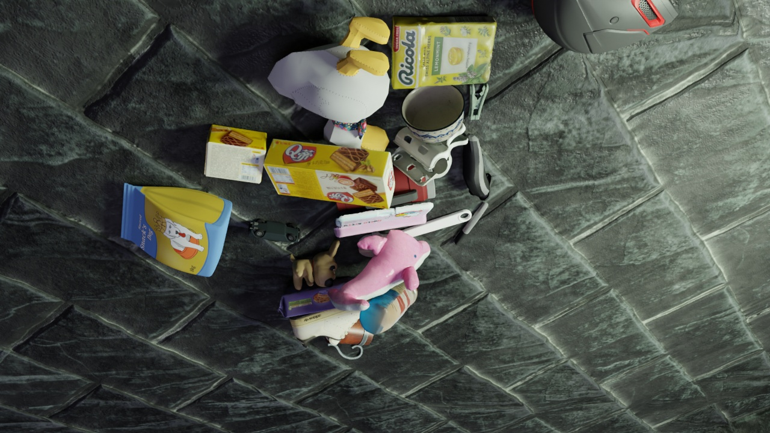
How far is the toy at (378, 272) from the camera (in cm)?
121.8
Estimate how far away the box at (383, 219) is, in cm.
116.3
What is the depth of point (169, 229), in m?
1.080
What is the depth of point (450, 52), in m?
0.938
